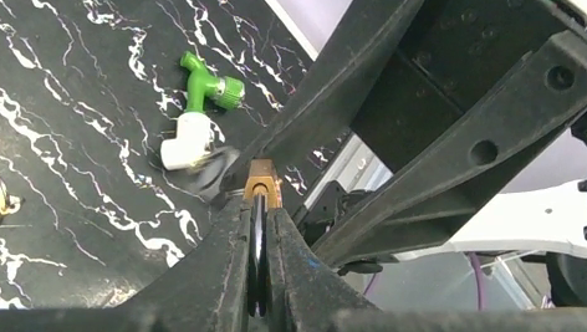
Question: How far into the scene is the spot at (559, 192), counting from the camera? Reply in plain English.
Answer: Looking through the camera, the spot at (559, 192) is about 524mm away.

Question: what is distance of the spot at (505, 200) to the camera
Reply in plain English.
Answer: The spot at (505, 200) sits 540mm from the camera.

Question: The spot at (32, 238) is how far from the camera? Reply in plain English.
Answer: Relative to the camera, the spot at (32, 238) sits at a depth of 497mm.

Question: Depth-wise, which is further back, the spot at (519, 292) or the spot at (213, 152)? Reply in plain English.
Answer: As for the spot at (519, 292) and the spot at (213, 152), the farther away is the spot at (519, 292).

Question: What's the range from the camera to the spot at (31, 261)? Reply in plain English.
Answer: From where the picture was taken, the spot at (31, 261) is about 492mm away.

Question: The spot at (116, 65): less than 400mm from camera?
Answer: no

